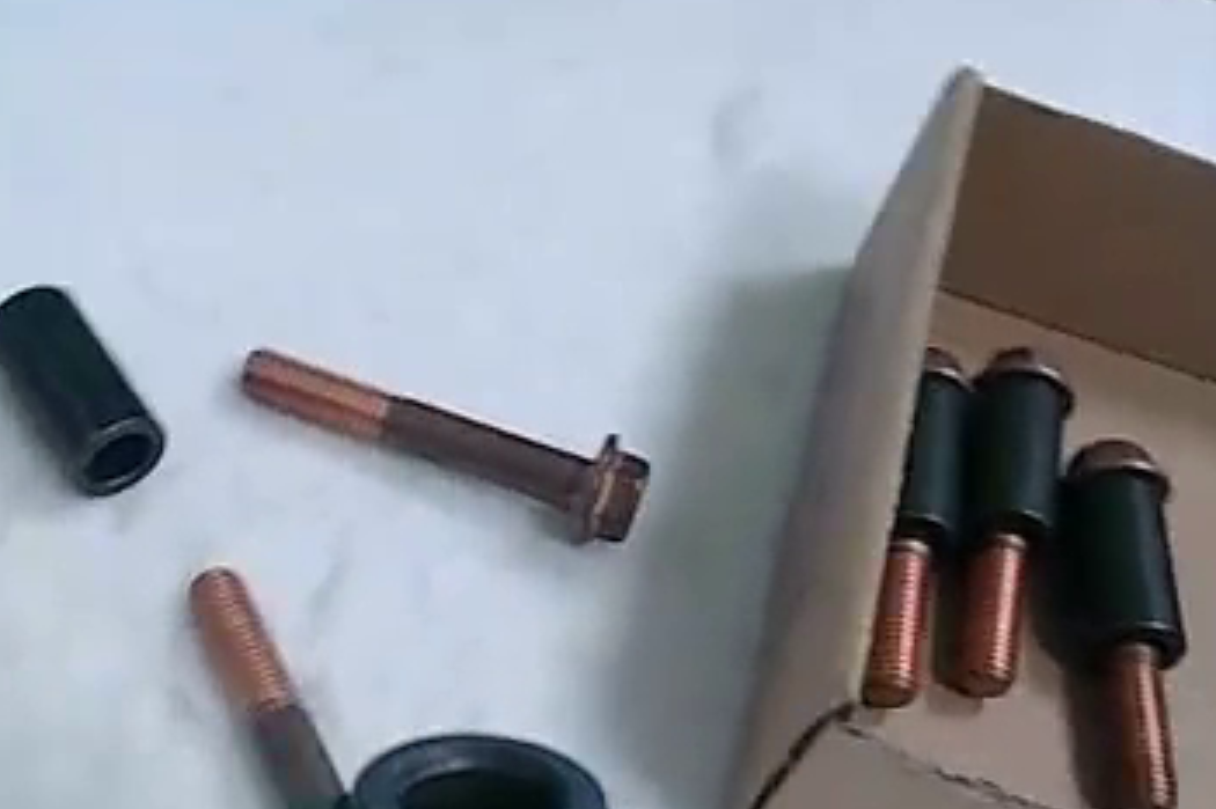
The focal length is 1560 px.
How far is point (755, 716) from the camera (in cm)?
25.5
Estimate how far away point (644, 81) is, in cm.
35.7
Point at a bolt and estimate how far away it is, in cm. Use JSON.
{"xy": [599, 491], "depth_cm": 26.7}
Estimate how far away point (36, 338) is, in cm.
26.2
